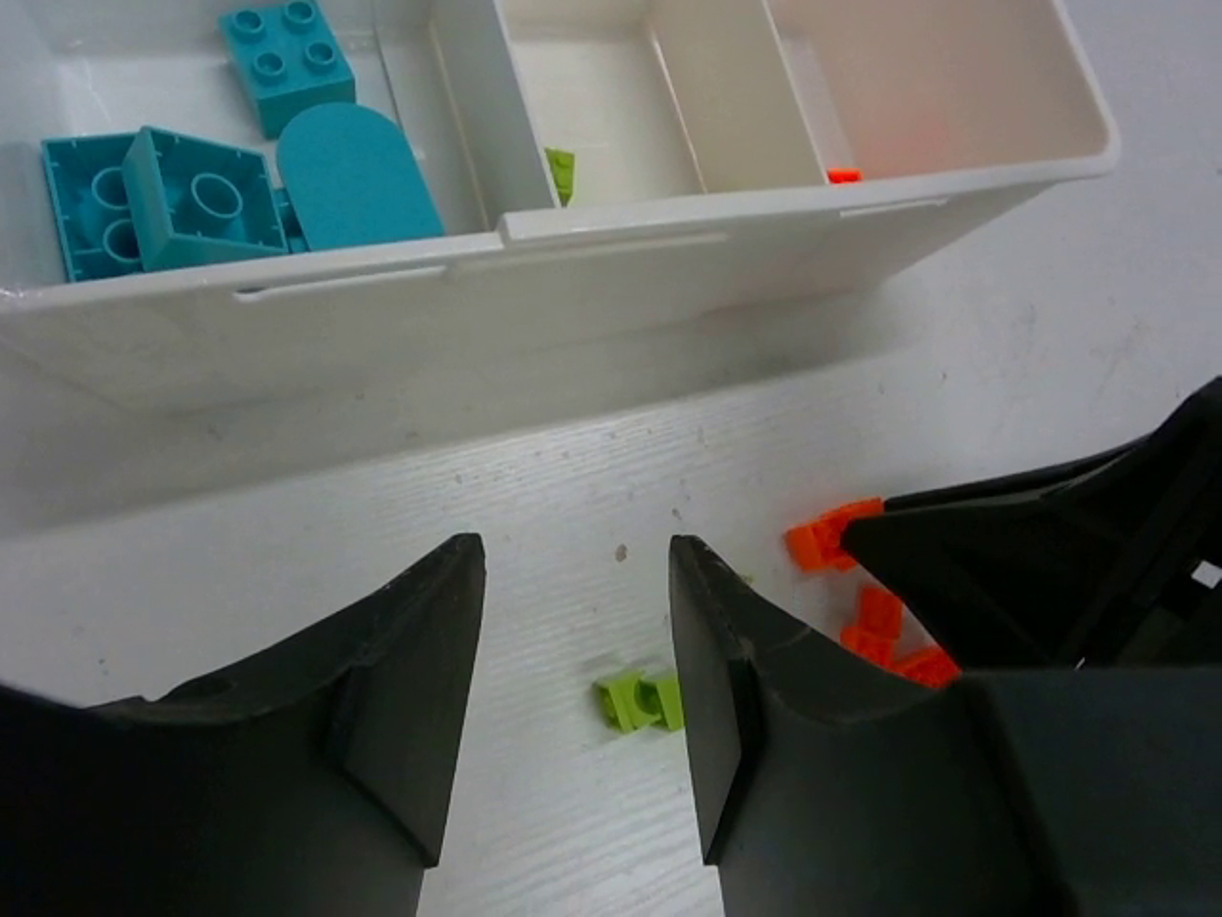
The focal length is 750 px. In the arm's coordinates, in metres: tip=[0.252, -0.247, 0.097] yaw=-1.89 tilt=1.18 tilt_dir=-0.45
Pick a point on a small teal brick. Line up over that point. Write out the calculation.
Small teal brick: at (291, 62)
Going straight down, the gripper lands at: (513, 598)
Error right in the image ≈ -0.078 m
Error up in the image ≈ 0.161 m
Image right, in the arm's axes = (cos(yaw), sin(yaw)) = (cos(-1.89), sin(-1.89)) = (-0.314, -0.949)
Image up, in the arm's axes = (-sin(yaw), cos(yaw)) = (0.949, -0.314)
Move = error right × image right + error up × image up = -0.078 × (-0.314, -0.949) + 0.161 × (0.949, -0.314) = (0.177, 0.023) m
Target = tip + move = (0.252, -0.247) + (0.177, 0.023) = (0.429, -0.224) m
Length of the move = √(0.177² + 0.023²) = 0.178 m
Already lined up (within 0.02 m)? 0.178 ≥ 0.02, so no
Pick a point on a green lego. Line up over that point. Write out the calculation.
Green lego: at (659, 688)
Going straight down, the gripper lands at: (513, 598)
Error right in the image ≈ 0.044 m
Error up in the image ≈ -0.028 m
Image right, in the arm's axes = (cos(yaw), sin(yaw)) = (cos(-1.89), sin(-1.89)) = (-0.314, -0.949)
Image up, in the arm's axes = (-sin(yaw), cos(yaw)) = (0.949, -0.314)
Move = error right × image right + error up × image up = 0.044 × (-0.314, -0.949) + (-0.028) × (0.949, -0.314) = (-0.040, -0.033) m
Target = tip + move = (0.252, -0.247) + (-0.040, -0.033) = (0.212, -0.280) m
Length of the move = √((-0.040)² + (-0.033)²) = 0.052 m
Already lined up (within 0.02 m)? 0.052 ≥ 0.02, so no
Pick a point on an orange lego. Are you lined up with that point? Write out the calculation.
Orange lego: at (812, 543)
Going straight down, the gripper lands at: (513, 598)
Error right in the image ≈ 0.103 m
Error up in the image ≈ 0.020 m
Image right, in the arm's axes = (cos(yaw), sin(yaw)) = (cos(-1.89), sin(-1.89)) = (-0.314, -0.949)
Image up, in the arm's axes = (-sin(yaw), cos(yaw)) = (0.949, -0.314)
Move = error right × image right + error up × image up = 0.103 × (-0.314, -0.949) + 0.020 × (0.949, -0.314) = (-0.013, -0.104) m
Target = tip + move = (0.252, -0.247) + (-0.013, -0.104) = (0.239, -0.351) m
Length of the move = √((-0.013)² + (-0.104)²) = 0.105 m
Lined up (within 0.02 m)? 0.105 ≥ 0.02, so no
